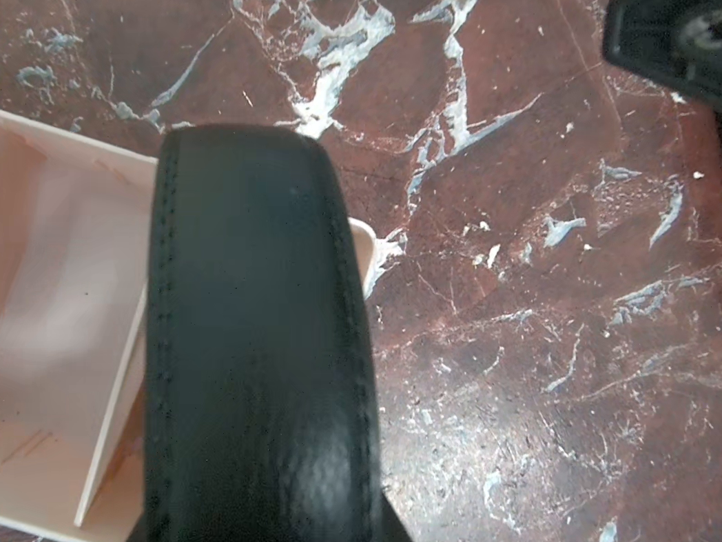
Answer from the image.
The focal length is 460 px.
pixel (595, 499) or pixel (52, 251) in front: pixel (52, 251)
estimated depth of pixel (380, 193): 23.8 cm
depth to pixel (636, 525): 27.3 cm
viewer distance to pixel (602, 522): 26.8 cm
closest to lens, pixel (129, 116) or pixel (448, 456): pixel (129, 116)
